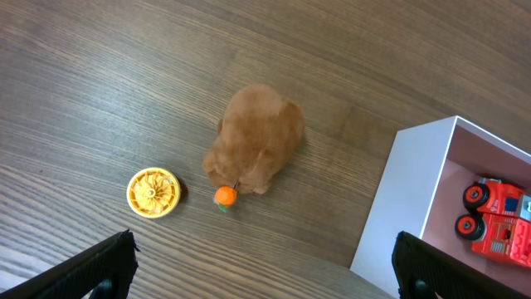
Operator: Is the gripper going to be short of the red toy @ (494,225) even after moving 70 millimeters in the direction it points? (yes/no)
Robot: yes
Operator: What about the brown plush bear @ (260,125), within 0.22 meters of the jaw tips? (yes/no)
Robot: yes
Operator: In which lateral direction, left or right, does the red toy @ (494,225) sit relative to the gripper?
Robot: right
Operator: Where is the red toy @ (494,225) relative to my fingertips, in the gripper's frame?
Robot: right: 275 millimeters, down: 150 millimeters and forward: 178 millimeters
